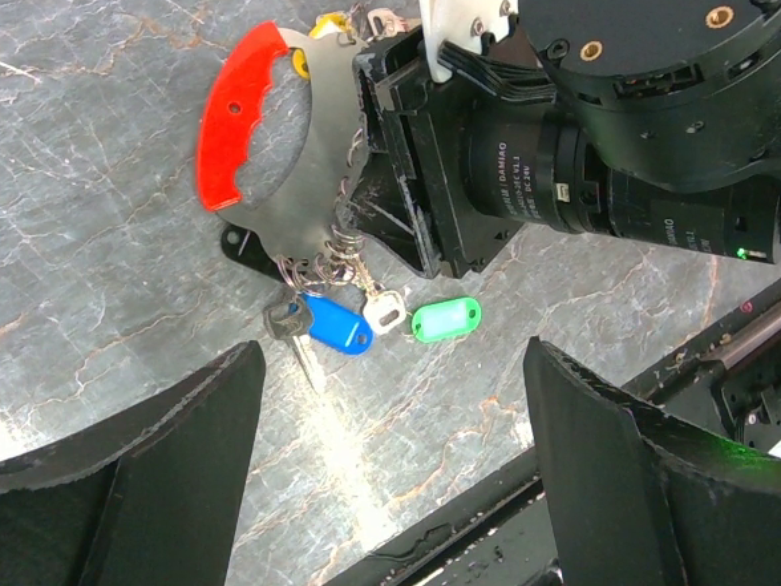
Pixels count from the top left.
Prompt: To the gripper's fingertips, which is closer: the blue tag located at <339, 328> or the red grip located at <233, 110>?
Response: blue tag

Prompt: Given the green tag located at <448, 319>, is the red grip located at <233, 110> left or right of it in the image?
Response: left

